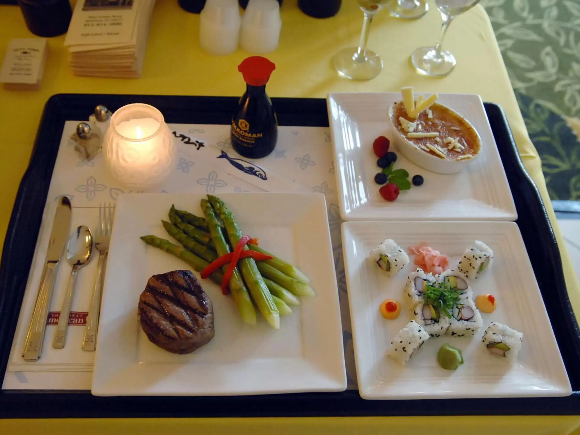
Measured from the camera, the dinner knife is 0.76 m away.
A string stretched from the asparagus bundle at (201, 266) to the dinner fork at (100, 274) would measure 0.12 m.
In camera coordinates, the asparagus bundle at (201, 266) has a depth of 0.78 m.
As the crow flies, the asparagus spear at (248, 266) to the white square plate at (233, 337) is 0.08 m.
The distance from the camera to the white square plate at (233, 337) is 0.74 m.
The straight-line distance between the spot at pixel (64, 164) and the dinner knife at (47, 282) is 0.19 m.
